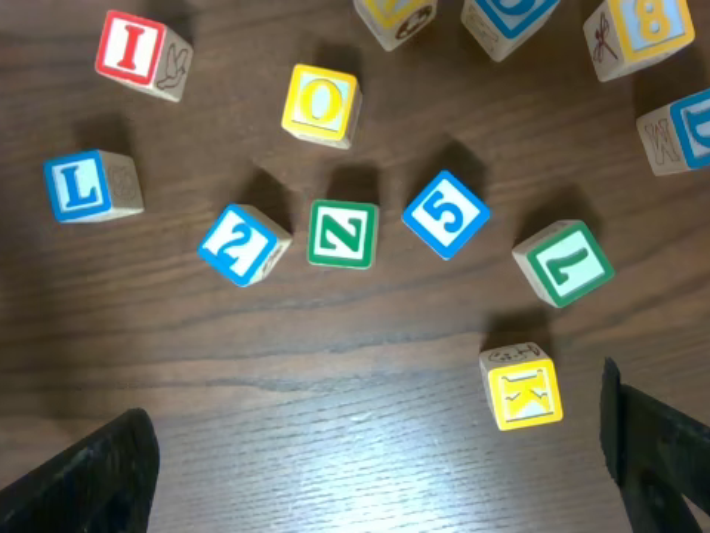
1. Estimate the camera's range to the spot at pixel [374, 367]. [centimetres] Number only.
25.7
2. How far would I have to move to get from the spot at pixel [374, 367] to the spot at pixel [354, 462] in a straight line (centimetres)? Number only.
5.5
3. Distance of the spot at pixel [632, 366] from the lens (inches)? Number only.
9.6
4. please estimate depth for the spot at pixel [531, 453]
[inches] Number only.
10.0
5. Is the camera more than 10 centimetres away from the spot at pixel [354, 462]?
Yes.
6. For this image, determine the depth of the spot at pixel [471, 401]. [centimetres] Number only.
25.4
